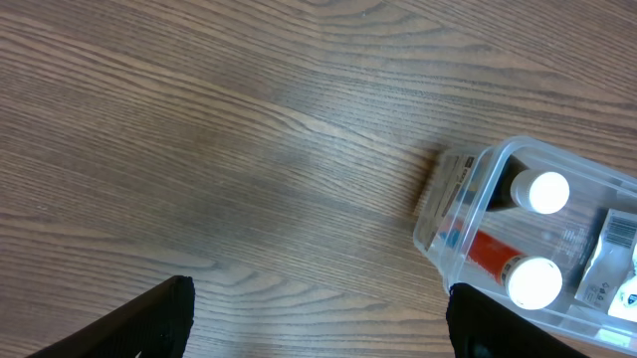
> Is the white cap @ column 540, row 192 rightward of where the gripper currently is? Answer yes or no.
Yes.
> Is the gripper going to be short of the white cap @ column 540, row 192 even after moving 9 cm in the direction it points? Answer yes or no.
Yes.
